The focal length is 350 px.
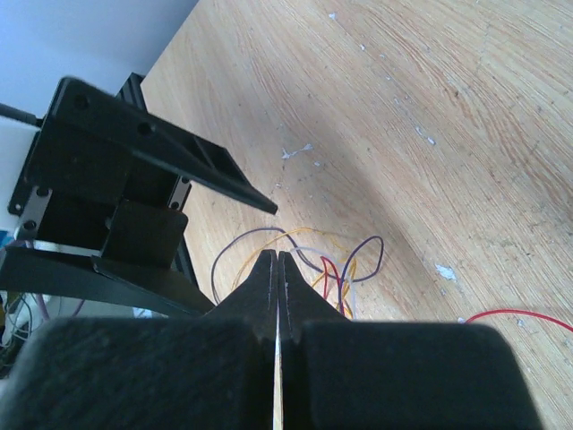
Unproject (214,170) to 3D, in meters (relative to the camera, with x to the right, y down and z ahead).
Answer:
(-0.041, -0.026, 0.194)

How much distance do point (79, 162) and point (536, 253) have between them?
280 mm

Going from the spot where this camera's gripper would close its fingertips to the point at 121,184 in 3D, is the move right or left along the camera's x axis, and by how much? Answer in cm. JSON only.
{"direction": "left", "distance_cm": 9.1}

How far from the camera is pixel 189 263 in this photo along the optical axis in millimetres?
450

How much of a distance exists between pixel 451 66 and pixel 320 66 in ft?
0.468

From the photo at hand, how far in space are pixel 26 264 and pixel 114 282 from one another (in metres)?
0.043

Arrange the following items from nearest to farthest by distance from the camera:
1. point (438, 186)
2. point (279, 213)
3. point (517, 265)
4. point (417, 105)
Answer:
point (517, 265) < point (438, 186) < point (417, 105) < point (279, 213)

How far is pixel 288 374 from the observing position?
0.165ft

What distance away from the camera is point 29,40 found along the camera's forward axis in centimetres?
58.7

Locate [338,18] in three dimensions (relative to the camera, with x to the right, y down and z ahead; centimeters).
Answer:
(5.5, -21.6, 38.0)

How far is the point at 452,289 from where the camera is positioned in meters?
0.252

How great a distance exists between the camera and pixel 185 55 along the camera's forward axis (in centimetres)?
57.8

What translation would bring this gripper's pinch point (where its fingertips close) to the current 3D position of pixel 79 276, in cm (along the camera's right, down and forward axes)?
(-10.8, 1.4, 4.1)

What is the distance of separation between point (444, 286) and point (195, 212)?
322 millimetres

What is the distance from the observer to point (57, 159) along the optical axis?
0.180 m

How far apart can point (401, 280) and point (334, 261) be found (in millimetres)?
64

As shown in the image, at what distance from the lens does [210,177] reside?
189mm

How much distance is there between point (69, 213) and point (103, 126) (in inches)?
2.18

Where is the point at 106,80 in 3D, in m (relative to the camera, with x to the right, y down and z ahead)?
(-0.361, -0.272, 0.692)

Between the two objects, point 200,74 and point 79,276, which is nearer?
point 79,276

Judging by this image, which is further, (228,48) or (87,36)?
(87,36)

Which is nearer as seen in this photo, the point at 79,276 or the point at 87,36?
the point at 79,276

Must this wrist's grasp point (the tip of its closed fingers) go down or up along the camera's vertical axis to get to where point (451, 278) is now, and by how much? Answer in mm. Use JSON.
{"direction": "down", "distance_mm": 26}

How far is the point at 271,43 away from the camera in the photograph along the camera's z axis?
44.3 centimetres

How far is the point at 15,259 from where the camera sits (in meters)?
0.178

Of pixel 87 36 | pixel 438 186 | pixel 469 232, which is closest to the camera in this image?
pixel 469 232

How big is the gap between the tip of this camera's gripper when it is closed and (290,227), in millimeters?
211
